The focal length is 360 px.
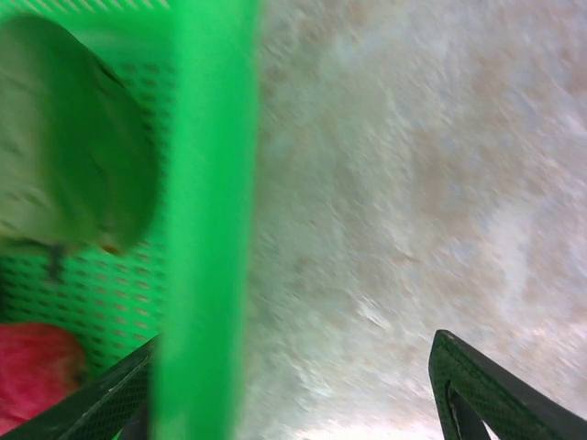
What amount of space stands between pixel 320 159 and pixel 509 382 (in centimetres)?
10.3

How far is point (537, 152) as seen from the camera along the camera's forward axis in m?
0.127

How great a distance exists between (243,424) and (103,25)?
0.194 meters

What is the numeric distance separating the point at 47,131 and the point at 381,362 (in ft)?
0.480

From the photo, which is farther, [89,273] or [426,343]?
[89,273]

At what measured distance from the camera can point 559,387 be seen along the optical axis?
13.1 cm

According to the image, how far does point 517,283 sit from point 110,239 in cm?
15.3

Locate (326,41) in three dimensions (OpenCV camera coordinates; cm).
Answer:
(1.2, -7.2, 14.3)

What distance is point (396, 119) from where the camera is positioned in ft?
0.454

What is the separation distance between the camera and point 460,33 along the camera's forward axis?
0.426 feet

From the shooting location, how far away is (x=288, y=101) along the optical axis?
5.86 inches

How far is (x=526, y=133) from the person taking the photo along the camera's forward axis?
0.417 ft

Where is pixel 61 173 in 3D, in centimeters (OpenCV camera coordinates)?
(-7.4, -1.5, 11.2)

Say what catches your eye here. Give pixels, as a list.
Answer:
- green basket (206, 183)

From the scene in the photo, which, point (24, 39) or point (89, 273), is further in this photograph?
point (89, 273)

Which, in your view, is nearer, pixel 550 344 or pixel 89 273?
pixel 550 344

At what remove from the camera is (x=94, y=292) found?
172mm

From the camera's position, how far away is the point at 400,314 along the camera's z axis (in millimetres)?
144
